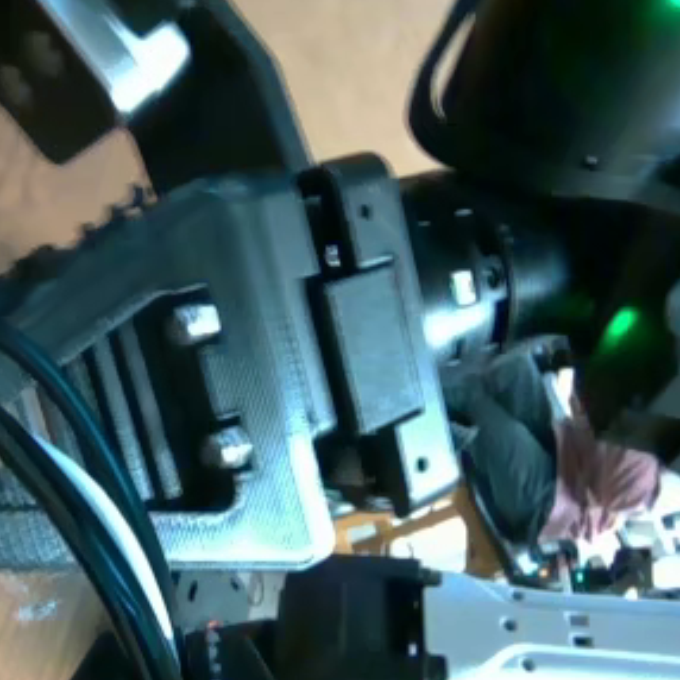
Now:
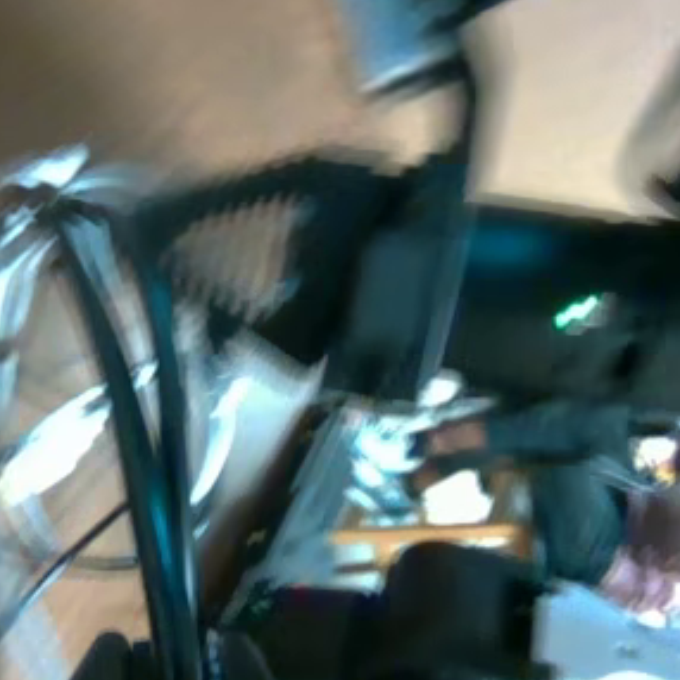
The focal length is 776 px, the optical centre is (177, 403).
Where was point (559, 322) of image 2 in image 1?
moved
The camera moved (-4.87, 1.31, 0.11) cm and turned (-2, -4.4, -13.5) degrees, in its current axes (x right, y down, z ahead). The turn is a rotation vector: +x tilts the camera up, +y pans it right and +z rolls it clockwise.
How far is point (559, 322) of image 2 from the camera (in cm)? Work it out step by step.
In image 1: it moved, so can't triangulate
Depth ≈ 19.8 cm
